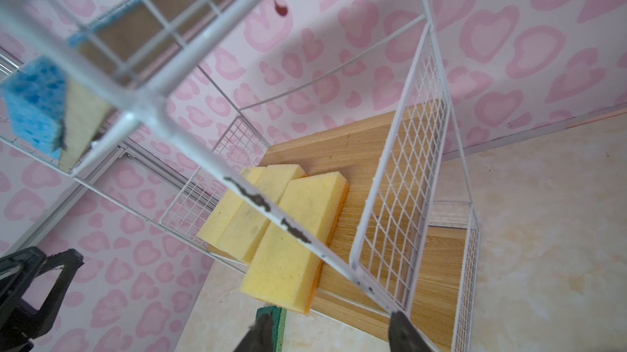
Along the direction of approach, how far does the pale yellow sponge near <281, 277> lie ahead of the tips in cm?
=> approximately 7.4 cm
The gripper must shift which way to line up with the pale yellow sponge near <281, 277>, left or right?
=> left
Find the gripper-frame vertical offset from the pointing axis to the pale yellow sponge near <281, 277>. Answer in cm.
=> down: 5.0 cm
